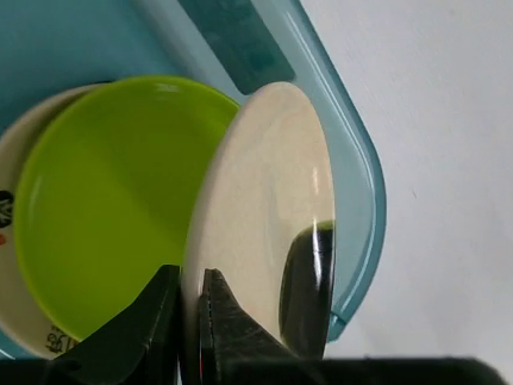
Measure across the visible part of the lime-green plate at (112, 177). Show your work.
True size ≈ 13.2 cm
Opposite edges: (61, 327), (153, 76)
Size in the image = √((153 - 61)² + (327 - 76)²) = 267 px
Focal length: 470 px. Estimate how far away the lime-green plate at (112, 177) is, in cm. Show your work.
Depth = focal length × true size / size in the image = 470 × 13.2 / 267 = 23.2 cm
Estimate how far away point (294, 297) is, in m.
0.216
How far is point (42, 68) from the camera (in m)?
0.241
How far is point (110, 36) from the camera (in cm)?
25.2
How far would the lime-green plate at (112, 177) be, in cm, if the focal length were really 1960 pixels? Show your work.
Depth = focal length × true size / size in the image = 1960 × 13.2 / 267 = 96.9 cm
